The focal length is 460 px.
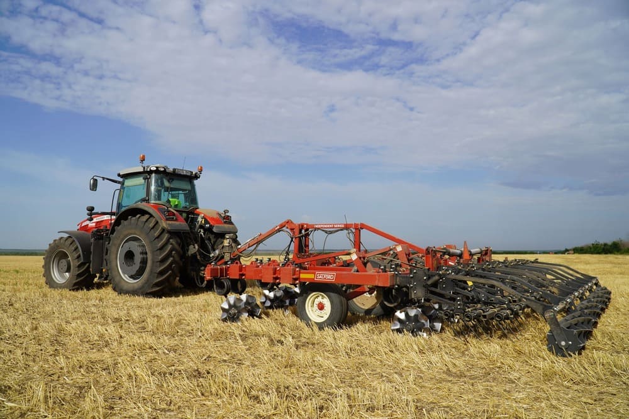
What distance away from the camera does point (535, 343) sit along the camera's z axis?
4.30 metres

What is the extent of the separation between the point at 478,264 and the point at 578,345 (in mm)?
2332

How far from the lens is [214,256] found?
7.61 m

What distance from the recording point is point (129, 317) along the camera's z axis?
5832mm

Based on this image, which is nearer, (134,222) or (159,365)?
(159,365)

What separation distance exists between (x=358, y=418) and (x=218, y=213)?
20.6 ft

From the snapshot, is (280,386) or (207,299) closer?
(280,386)

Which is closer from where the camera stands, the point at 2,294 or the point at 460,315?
the point at 460,315

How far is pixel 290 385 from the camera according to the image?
3.35m

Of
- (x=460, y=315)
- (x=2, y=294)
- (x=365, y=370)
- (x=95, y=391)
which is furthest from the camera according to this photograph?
(x=2, y=294)

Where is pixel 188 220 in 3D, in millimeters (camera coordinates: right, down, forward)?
(-2308, 196, 8484)

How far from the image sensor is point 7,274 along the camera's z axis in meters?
11.4

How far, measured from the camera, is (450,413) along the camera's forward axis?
288cm

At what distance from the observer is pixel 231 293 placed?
7594 millimetres

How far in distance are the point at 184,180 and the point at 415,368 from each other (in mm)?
6382

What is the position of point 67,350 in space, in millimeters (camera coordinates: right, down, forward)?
(-2259, 1295, 4242)

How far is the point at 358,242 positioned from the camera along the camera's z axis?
245 inches

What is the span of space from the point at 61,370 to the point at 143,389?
91 centimetres

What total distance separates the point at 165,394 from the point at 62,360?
126 centimetres

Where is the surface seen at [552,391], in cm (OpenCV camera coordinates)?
(166, 127, 322)

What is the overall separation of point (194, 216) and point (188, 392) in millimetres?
5546

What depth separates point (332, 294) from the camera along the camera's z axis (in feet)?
17.7

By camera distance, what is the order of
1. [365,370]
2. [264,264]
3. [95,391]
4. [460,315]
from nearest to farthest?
[95,391] < [365,370] < [460,315] < [264,264]
